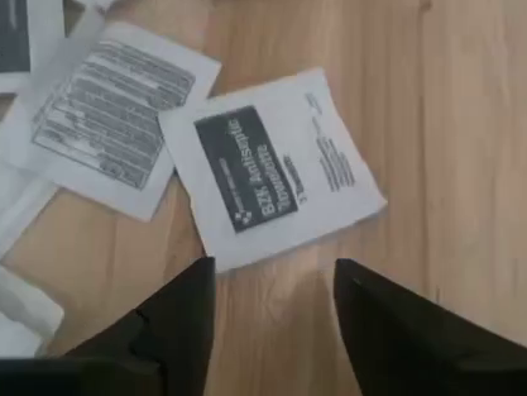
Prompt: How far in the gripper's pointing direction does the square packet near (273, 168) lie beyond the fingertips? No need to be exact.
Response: Roughly 2 cm.

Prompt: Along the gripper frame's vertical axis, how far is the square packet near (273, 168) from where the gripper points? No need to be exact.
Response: Up by 2 cm.

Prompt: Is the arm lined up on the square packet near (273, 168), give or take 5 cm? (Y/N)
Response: Y.

